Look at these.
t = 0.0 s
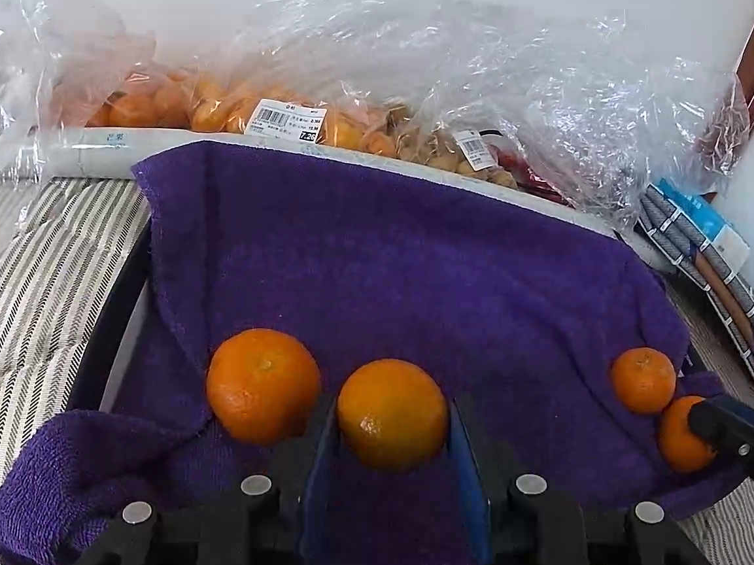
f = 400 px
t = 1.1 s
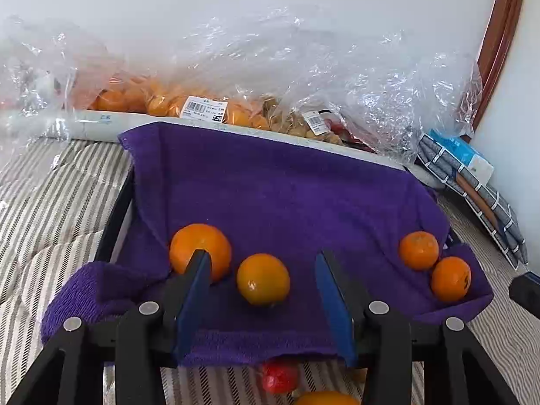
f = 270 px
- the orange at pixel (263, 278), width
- Approx. 3.3 cm.
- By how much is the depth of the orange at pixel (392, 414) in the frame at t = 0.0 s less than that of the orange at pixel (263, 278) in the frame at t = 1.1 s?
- 4.6 cm.
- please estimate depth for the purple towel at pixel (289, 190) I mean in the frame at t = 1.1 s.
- Approx. 27.2 cm.
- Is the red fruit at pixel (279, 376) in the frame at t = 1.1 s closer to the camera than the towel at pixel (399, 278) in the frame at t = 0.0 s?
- Yep.
